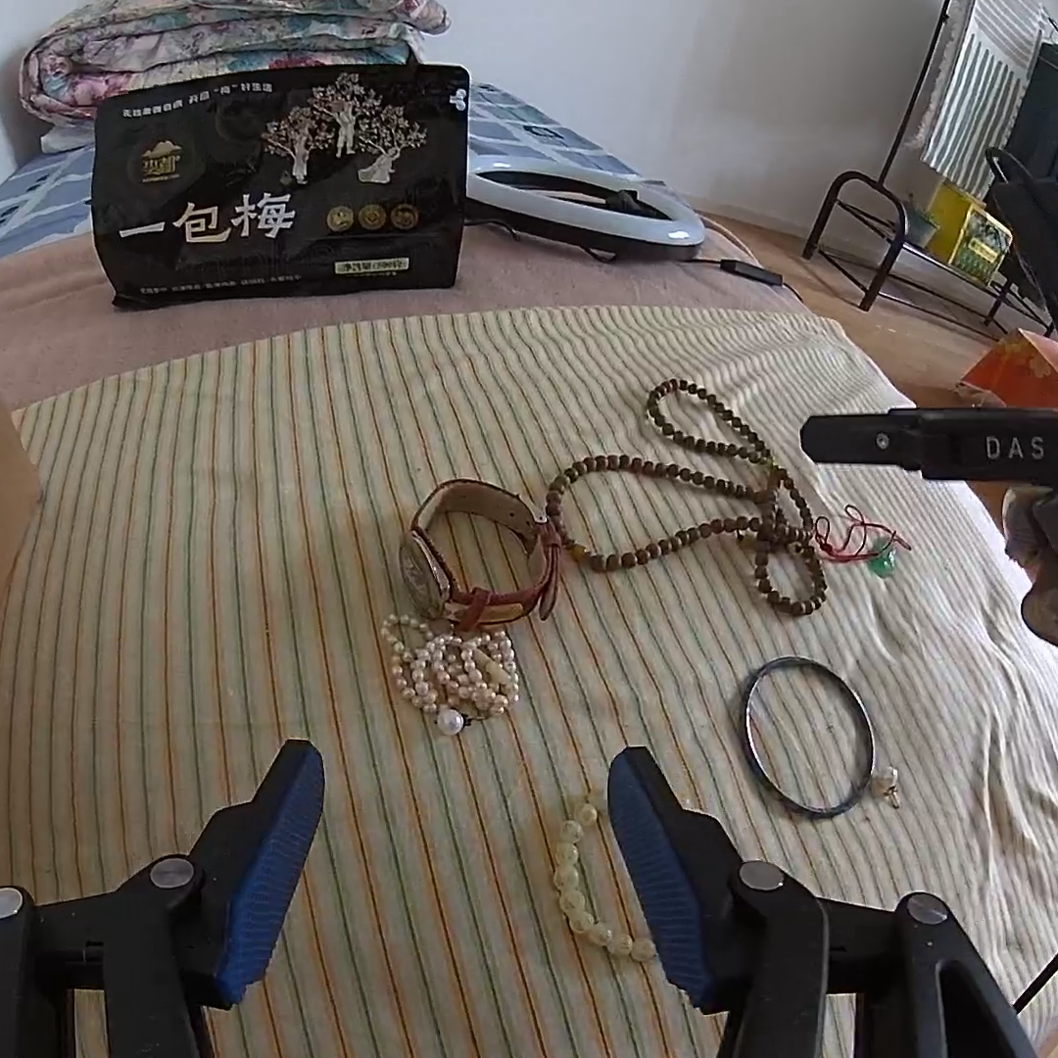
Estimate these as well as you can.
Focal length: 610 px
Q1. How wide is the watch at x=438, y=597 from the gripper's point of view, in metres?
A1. Approximately 0.057 m

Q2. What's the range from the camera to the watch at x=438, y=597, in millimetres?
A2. Approximately 204 mm

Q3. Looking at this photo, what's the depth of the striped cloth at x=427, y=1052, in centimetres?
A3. Approximately 13.8 cm

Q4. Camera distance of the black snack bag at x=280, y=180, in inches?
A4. Approximately 11.4 in

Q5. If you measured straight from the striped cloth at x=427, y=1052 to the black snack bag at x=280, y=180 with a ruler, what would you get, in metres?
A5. Approximately 0.425 m

